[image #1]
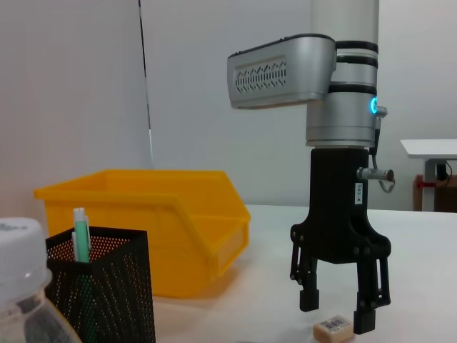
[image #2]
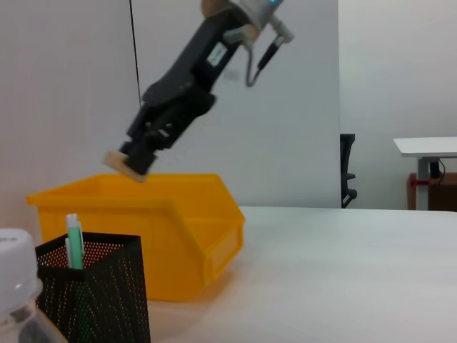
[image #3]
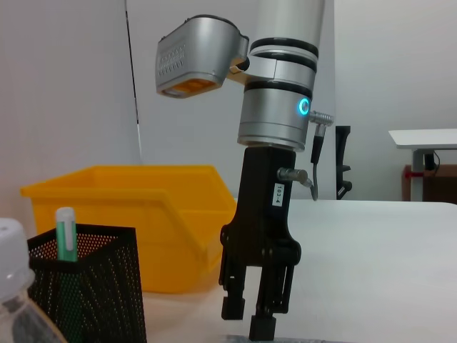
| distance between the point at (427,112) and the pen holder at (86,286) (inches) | 92.3 |
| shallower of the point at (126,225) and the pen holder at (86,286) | pen holder at (86,286) |
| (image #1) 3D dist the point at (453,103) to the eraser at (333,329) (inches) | 87.5 |
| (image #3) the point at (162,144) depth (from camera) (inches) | 35.9 |
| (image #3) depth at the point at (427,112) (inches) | 90.6 |
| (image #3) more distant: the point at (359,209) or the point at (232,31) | point at (359,209) |
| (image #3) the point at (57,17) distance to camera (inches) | 26.8 |
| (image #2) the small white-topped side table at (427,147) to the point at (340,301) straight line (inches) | 66.4 |
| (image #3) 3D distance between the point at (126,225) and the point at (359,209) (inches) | 17.5 |
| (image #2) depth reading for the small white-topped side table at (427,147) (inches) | 76.4 |
